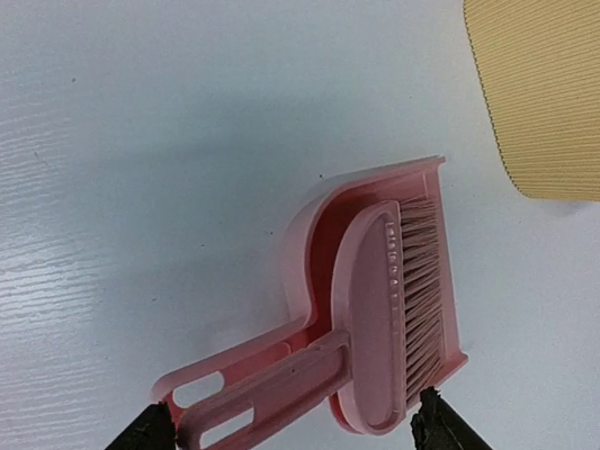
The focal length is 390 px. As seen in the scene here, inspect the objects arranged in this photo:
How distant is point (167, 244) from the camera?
173mm

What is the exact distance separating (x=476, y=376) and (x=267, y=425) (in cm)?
21.8

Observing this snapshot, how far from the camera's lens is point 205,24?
0.177m

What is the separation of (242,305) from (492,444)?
0.282 metres

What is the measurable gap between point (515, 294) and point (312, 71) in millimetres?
238

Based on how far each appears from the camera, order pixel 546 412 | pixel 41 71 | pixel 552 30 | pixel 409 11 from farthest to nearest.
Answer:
pixel 546 412 → pixel 409 11 → pixel 552 30 → pixel 41 71

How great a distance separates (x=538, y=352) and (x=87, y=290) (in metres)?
0.373

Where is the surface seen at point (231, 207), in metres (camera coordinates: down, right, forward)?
(-0.008, -0.033, 0.186)

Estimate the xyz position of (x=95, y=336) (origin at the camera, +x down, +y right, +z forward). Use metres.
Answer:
(0.052, -0.096, 0.158)

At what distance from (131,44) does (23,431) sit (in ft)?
0.659

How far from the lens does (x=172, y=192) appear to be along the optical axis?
0.570 ft

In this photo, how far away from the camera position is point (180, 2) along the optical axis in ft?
0.560

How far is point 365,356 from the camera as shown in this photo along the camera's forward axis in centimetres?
17.5

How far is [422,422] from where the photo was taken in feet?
0.292

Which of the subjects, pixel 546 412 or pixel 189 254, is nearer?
pixel 189 254

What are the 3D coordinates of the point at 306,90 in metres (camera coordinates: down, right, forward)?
(-0.073, 0.004, 0.202)

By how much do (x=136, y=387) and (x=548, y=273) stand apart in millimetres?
347

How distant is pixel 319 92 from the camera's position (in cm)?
20.5

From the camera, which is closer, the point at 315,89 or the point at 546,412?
the point at 315,89

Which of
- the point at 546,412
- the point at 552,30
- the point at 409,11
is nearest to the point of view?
the point at 552,30

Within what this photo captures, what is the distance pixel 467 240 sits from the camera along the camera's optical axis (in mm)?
256

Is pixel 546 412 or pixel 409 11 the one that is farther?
pixel 546 412

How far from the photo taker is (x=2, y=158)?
0.139 metres
